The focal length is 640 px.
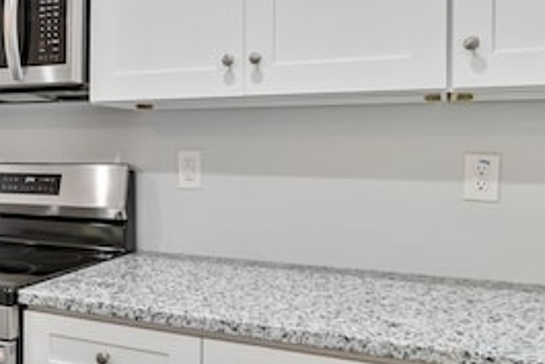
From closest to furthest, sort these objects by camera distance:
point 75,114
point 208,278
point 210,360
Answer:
point 210,360
point 208,278
point 75,114

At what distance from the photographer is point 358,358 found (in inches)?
51.0

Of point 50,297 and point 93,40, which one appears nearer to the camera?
point 50,297

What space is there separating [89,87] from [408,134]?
91 cm

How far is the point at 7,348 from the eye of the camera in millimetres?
1467

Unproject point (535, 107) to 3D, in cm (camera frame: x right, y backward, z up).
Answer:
(63, -179, 19)

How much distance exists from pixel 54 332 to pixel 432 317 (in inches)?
32.8

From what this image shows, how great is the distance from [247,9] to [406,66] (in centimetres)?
41

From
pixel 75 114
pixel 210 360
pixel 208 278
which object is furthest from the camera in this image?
pixel 75 114

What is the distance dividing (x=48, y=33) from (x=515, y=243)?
136cm

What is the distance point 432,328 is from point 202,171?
91 centimetres

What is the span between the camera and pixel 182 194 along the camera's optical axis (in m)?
2.06

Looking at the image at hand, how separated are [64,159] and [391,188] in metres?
1.07

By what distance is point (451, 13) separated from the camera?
1.54 m

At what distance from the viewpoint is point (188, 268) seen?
1856mm

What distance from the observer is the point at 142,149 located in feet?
6.85

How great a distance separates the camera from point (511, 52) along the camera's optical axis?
1522mm

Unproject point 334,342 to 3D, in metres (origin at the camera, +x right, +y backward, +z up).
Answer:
(0.11, -1.29, -0.30)

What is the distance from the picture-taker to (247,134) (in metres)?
2.00

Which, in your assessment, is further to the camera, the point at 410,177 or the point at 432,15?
the point at 410,177

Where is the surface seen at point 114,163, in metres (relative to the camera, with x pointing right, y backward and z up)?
(-0.52, -2.06, 0.06)

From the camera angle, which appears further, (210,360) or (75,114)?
(75,114)

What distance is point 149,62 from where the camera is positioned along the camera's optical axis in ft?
5.67
